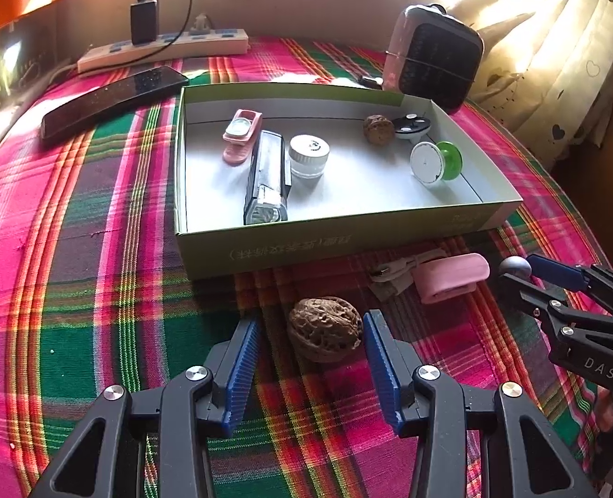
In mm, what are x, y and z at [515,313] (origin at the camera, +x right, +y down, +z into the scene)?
(146, 46, 160)

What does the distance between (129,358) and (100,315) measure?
0.091ft

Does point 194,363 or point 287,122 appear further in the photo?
point 287,122

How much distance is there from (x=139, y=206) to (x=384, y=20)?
0.584 metres

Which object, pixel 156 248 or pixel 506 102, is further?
pixel 506 102

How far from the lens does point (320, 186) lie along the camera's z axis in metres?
0.189

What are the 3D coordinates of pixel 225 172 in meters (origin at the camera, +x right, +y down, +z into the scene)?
(-0.053, -0.050, 0.179)

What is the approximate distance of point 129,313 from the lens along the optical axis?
11.7cm

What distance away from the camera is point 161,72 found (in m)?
0.246

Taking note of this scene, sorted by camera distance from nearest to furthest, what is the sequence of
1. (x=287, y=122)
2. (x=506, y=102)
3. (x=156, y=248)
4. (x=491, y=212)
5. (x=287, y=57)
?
(x=156, y=248), (x=491, y=212), (x=287, y=122), (x=287, y=57), (x=506, y=102)

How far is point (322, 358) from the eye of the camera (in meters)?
0.110

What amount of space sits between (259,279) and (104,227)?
10.0 centimetres

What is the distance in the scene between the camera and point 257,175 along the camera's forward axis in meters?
0.142

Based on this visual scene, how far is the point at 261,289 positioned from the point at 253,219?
35mm

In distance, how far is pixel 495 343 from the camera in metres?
0.144

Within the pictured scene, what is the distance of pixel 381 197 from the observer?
19.5 centimetres

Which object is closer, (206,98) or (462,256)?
(462,256)

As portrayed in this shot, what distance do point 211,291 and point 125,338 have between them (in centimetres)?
5.0

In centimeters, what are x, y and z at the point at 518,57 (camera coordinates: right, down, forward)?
(49.2, -44.5, 41.8)

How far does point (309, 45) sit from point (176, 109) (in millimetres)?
335

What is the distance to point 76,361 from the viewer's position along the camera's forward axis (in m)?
0.097

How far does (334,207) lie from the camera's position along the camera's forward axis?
179 mm

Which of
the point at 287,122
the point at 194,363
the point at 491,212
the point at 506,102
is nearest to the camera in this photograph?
the point at 194,363
